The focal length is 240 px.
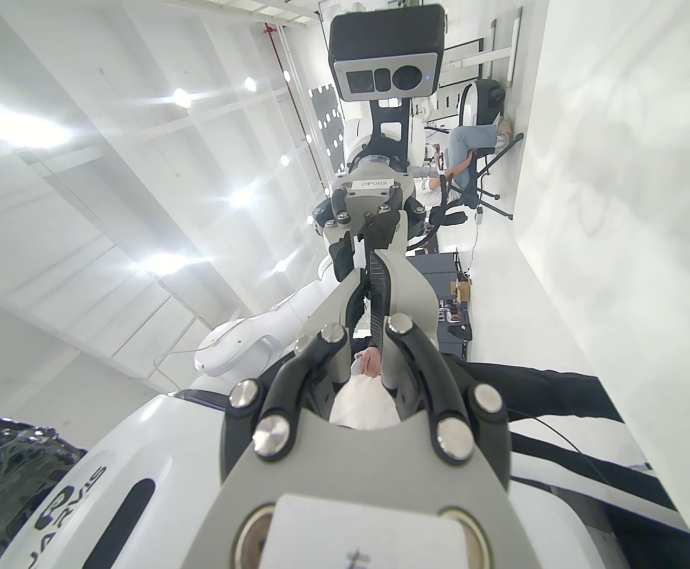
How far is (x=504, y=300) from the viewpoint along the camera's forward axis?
102.22 inches

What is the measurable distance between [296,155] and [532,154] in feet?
17.416

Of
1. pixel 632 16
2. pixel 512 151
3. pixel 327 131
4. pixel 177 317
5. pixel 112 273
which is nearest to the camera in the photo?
pixel 632 16

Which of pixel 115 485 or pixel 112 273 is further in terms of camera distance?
pixel 112 273

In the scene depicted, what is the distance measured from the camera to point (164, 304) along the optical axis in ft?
9.768

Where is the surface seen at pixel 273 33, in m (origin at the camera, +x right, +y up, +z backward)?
(-1.740, 4.389, -4.535)

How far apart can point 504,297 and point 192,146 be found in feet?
14.021

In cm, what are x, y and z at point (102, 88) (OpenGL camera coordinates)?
(-262.7, 177.1, -237.9)

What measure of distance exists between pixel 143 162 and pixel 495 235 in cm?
406.7

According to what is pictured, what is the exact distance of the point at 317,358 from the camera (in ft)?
0.255

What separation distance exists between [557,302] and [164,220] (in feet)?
12.435

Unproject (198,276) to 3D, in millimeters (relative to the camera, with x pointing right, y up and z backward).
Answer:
(-2358, -147, -3378)

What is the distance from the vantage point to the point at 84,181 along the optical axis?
92.17 inches

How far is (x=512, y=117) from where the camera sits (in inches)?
79.09

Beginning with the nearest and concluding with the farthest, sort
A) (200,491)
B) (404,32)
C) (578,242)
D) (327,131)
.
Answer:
1. (404,32)
2. (578,242)
3. (200,491)
4. (327,131)

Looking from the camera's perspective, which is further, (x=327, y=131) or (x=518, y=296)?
(x=327, y=131)

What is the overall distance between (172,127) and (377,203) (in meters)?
3.953

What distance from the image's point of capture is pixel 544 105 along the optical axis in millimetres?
299

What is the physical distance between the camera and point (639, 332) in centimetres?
18.1

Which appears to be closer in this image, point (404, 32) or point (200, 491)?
point (404, 32)

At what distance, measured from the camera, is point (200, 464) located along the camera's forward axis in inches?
11.30

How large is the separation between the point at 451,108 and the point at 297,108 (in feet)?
12.327

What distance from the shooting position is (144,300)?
278.6cm
